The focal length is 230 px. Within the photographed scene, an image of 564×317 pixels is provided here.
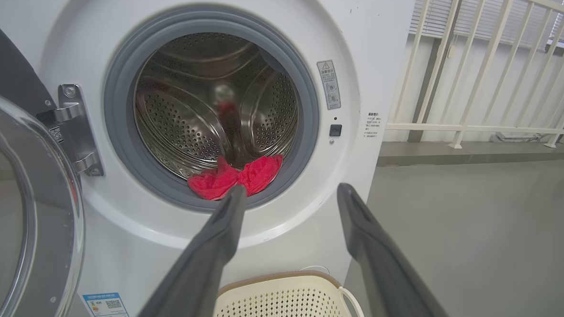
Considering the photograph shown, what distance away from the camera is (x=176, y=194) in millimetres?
422

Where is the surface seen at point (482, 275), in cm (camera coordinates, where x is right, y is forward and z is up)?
(72.2, 76.9, -42.0)

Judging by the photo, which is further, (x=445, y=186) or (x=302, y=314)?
(x=445, y=186)

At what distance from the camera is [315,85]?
0.38 m

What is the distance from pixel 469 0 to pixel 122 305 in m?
1.97

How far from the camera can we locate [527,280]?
2.491 feet

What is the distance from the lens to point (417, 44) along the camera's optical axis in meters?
1.30

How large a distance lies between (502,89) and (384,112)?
1734 millimetres

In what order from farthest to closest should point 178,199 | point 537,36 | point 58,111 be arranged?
point 537,36, point 178,199, point 58,111

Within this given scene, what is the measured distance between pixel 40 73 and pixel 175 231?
0.30 meters

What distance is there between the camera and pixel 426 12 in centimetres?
122.2

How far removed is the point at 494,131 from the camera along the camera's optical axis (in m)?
1.58

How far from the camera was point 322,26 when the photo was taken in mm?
330

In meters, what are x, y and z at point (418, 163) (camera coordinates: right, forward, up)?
(0.929, 1.545, -0.034)

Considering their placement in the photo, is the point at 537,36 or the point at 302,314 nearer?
the point at 302,314

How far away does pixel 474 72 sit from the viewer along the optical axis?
1407 mm

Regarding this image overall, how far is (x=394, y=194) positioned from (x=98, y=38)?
1291mm

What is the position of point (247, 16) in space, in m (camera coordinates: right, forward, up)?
(-0.047, 0.327, 0.193)

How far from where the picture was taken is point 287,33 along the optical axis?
0.34 m

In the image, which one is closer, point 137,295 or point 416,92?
point 137,295

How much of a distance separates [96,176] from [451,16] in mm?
1712

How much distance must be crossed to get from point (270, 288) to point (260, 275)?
0.04 m

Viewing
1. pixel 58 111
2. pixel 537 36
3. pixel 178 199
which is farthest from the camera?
pixel 537 36
